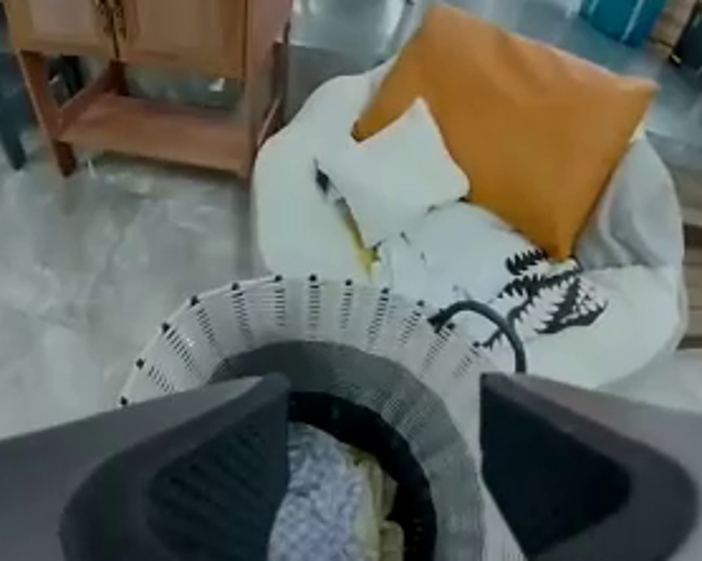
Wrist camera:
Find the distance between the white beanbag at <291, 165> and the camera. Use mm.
732
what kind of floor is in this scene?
It's a shiny grey floor with a marbled look.
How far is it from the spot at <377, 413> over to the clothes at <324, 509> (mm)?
170
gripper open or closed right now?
open
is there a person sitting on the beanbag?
no, nobody there
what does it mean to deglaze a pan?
loosening the browned bits with liquid
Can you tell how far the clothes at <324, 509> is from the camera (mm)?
574
